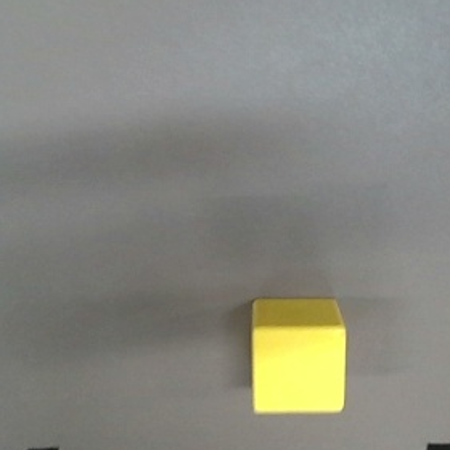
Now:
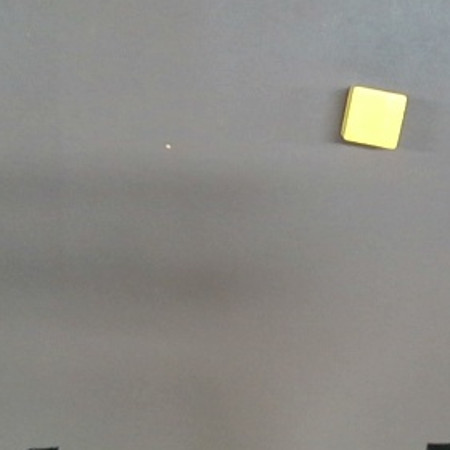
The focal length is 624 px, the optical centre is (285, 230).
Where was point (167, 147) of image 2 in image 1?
out of view
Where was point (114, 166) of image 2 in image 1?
out of view
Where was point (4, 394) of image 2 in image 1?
out of view
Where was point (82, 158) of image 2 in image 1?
out of view
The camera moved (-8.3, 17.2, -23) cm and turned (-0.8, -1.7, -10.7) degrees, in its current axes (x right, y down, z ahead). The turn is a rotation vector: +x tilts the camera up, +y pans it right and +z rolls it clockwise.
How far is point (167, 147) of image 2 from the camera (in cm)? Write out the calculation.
Match in image 1: out of view, so can't triangulate
Depth ≈ 62.3 cm
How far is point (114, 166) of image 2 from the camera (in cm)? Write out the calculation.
Match in image 1: out of view, so can't triangulate
Depth ≈ 62.9 cm
